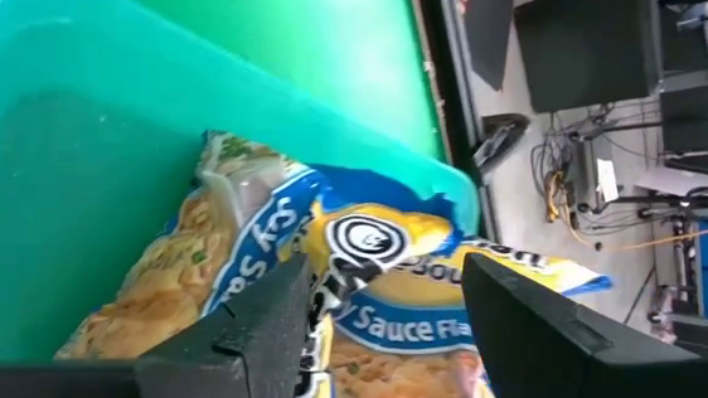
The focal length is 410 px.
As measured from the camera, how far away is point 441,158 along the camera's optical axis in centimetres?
29.6

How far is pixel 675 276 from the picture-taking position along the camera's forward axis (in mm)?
3960

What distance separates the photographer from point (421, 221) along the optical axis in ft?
0.417

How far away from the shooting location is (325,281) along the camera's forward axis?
105 millimetres

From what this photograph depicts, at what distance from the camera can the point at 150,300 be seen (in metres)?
0.120

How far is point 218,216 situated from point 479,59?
6.574 ft

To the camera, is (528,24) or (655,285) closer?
(528,24)

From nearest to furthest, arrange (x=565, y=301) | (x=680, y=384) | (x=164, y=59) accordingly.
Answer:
(x=680, y=384) → (x=565, y=301) → (x=164, y=59)

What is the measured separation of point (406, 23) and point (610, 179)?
3.067 meters

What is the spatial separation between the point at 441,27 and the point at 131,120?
20.9cm

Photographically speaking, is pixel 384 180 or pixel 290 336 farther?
pixel 384 180

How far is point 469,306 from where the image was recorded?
101 mm

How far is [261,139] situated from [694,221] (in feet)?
11.988

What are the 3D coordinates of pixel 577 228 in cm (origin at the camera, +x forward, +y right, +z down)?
(275.1, 151.0, 20.0)

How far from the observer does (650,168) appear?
10.397 ft

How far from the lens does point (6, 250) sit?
0.431 ft

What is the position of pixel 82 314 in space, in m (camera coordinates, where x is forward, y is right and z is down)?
(0.145, -0.096, 0.041)

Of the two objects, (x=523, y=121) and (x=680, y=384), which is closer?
(x=680, y=384)

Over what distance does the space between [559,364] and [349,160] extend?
179 millimetres

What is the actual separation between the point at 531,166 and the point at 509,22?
0.783 meters

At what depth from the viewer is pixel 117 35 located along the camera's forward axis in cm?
15.6

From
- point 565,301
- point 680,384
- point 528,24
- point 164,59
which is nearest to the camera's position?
point 680,384

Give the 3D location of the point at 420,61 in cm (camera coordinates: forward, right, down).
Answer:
(28.4, 4.5, -9.4)
